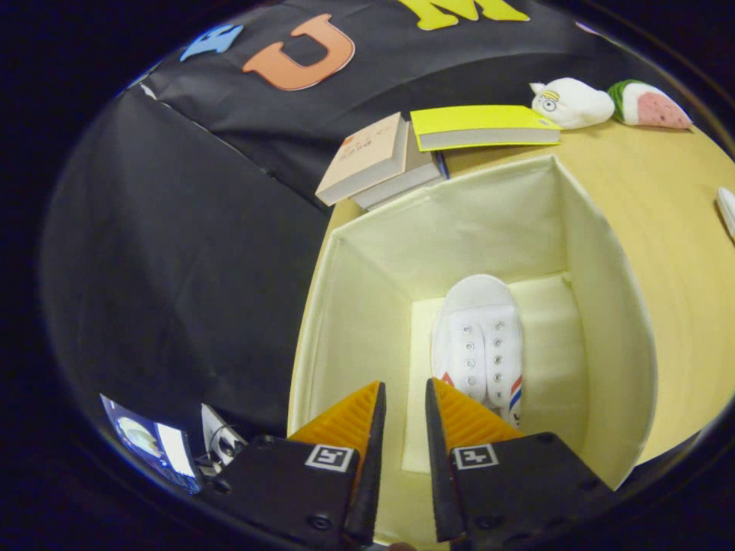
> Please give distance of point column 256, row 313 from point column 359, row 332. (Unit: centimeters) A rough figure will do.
about 67 centimeters
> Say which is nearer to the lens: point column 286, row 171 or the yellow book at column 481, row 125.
the yellow book at column 481, row 125
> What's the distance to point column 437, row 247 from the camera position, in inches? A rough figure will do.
about 8 inches
